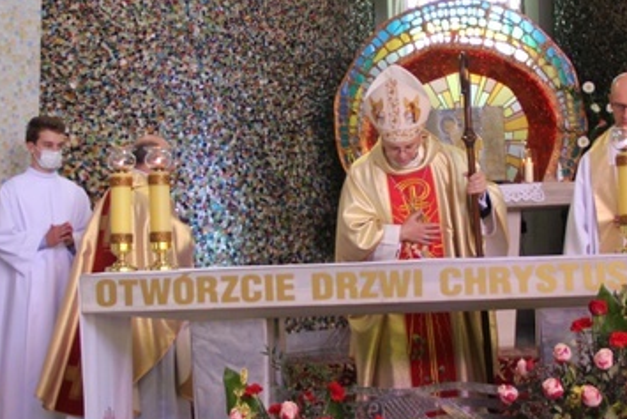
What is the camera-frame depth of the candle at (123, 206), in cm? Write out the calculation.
Edges: (122, 170), (122, 235)
Physical size across the view: about 24.0 cm
Size in the image = 235 - 170 = 65 px
Focal length: about 1200 px
Distance = focal length * physical size / size in the image = 1200 * 24.0 / 65 = 443.1 cm
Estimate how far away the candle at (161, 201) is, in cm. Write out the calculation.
Edges: (159, 169), (160, 232)
Physical size across the view: about 23.2 cm
Size in the image = sqrt((160 - 159)^2 + (232 - 169)^2) = 63 px
Distance = focal length * physical size / size in the image = 1200 * 23.2 / 63 = 441.9 cm
